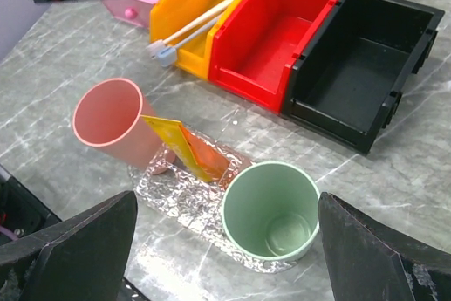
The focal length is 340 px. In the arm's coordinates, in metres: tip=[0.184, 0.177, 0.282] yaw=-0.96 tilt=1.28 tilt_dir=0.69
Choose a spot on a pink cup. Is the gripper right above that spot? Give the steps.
Pink cup: pixel (107, 124)
Spot straight below the gripper: (297, 262)
Gap right in the image ≈ -0.218 m
Gap up in the image ≈ 0.163 m
Image right, in the arm's axes = (cos(yaw), sin(yaw)) = (cos(-0.96), sin(-0.96)) = (0.574, -0.819)
Image up, in the arm's axes = (-sin(yaw), cos(yaw)) = (0.819, 0.574)
Move = gap right × image right + gap up × image up = -0.218 × (0.574, -0.819) + 0.163 × (0.819, 0.574) = (0.008, 0.272) m
New position = tip + move = (0.184, 0.177) + (0.008, 0.272) = (0.192, 0.449) m
Distance to move = √(0.008² + 0.272²) = 0.272 m
Lined up (within 0.02 m)? 0.272 ≥ 0.02, so no
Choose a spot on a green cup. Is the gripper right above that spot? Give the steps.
Green cup: pixel (270, 201)
Spot straight below the gripper: (297, 262)
Gap right in the image ≈ -0.019 m
Gap up in the image ≈ 0.060 m
Image right, in the arm's axes = (cos(yaw), sin(yaw)) = (cos(-0.96), sin(-0.96)) = (0.574, -0.819)
Image up, in the arm's axes = (-sin(yaw), cos(yaw)) = (0.819, 0.574)
Move = gap right × image right + gap up × image up = -0.019 × (0.574, -0.819) + 0.060 × (0.819, 0.574) = (0.038, 0.050) m
New position = tip + move = (0.184, 0.177) + (0.038, 0.050) = (0.222, 0.227) m
Distance to move = √(0.038² + 0.050²) = 0.063 m
Lined up (within 0.02 m)? 0.063 ≥ 0.02, so no
